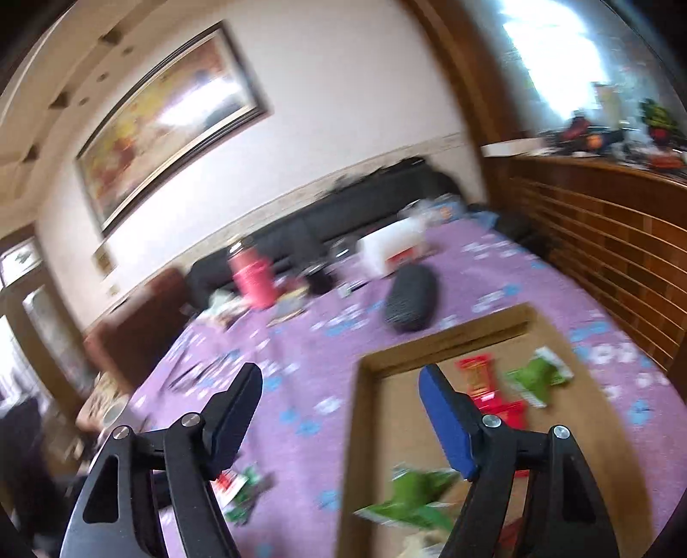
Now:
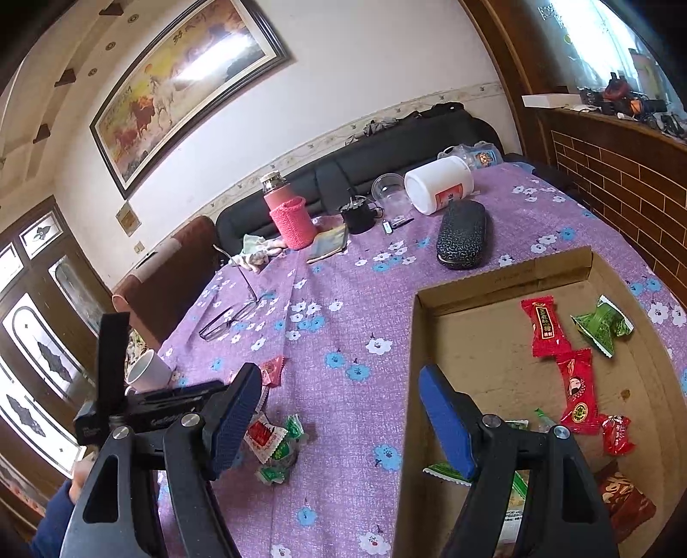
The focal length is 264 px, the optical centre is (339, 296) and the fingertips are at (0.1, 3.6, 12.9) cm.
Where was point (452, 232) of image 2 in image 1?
[398, 298]
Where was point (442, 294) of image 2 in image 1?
[385, 358]
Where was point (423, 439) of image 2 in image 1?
[363, 484]
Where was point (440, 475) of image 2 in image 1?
[372, 515]
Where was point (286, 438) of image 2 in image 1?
[246, 485]
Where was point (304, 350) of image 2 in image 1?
[264, 406]
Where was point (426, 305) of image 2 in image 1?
[370, 368]
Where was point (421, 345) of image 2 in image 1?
[363, 405]
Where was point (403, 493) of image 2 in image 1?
[344, 531]
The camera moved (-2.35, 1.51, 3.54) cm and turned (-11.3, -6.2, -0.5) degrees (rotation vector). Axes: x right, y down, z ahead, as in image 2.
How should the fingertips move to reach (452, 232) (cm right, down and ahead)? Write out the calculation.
Same point in image 1: (398, 298)
Lens distortion: too large to triangulate
Estimated depth ≈ 30.6 cm
Right of the camera ≈ 14.4 cm
Down from the camera ≈ -8.1 cm
Offset = (right, down, depth) − fingertips = (14.4, -8.1, 30.6) − (0.1, 3.6, 12.9) = (14.3, -11.7, 17.7) cm
Between the fingers? no
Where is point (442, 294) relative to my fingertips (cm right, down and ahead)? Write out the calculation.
Same point in image 1: (385, 358)
Lens distortion: too large to triangulate
Estimated depth ≈ 24.5 cm
Right of the camera ≈ 10.0 cm
Down from the camera ≈ -0.2 cm
Offset = (right, down, depth) − fingertips = (10.0, -0.2, 24.5) − (0.1, 3.6, 12.9) = (9.9, -3.8, 11.6) cm
Between the fingers? no
